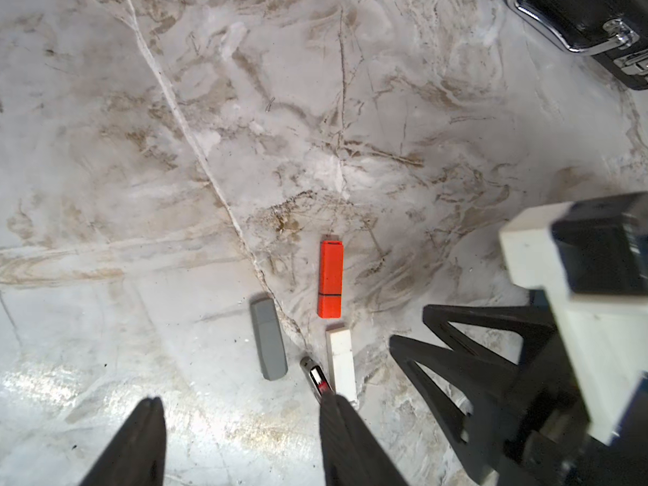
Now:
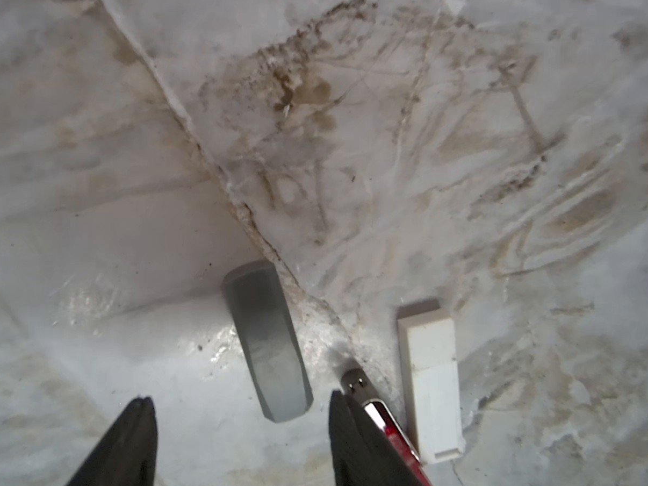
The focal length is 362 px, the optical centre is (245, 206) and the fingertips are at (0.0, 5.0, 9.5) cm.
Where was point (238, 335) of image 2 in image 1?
[254, 335]
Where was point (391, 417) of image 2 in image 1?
[324, 376]
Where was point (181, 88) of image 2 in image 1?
[239, 218]
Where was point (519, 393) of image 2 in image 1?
[382, 375]
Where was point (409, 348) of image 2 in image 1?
[331, 344]
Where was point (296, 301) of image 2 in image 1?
[281, 319]
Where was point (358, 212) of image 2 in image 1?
[308, 278]
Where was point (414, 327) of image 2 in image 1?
[332, 333]
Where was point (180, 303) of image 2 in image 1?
[229, 317]
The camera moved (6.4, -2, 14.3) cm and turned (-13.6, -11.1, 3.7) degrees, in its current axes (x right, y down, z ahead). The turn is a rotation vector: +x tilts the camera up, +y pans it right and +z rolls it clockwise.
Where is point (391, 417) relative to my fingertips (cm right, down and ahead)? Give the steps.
Same point in image 1: (324, 376)
Lens distortion: small
Corrected for the turn = (324, 376) rotated by (13.6, 11.1, -3.7) degrees = (401, 280)
Disparity in y = 280 - 417 = -137 px
Pixels from centre = 280 - 206 = 74 px
Depth = (focal length * move down - pixels from centre * move ahead) / disparity = (362 * (-2) - 74 * 14.3) / (-137) = (-724 - 1058.2) / (-137) = -1782.2 / (-137) = 13.0 cm
Right of the camera ~ 5.3 cm
Down from the camera ~ 7.1 cm
From the fingertips = (right, down, depth) - fingertips = (5.3, 7.1, 13.0) - (0.0, 5.0, 9.5) = (5.3, 2.1, 3.5) cm
Between the fingers? no
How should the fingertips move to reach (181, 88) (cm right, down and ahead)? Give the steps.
Same point in image 1: (239, 218)
Lens distortion: small
Corrected for the turn = (239, 218) rotated by (13.6, 11.1, -3.7) degrees = (309, 128)
Disparity in x = 309 - 181 = 128 px
Pixels from centre = 309 - 245 = 64 px
Depth = (focal length * move right - pixels from centre * move ahead) / disparity = (362 * 6.4 - 64 * 14.3) / 128 = (2316.8 - 915.2) / 128 = 1401.6 / 128 = 10.9 cm
Right of the camera ~ -1.9 cm
Down from the camera ~ -3.3 cm
From the fingertips = (right, down, depth) - fingertips = (-1.9, -3.3, 10.9) - (0.0, 5.0, 9.5) = (-1.9, -8.3, 1.4) cm
Between the fingers? no
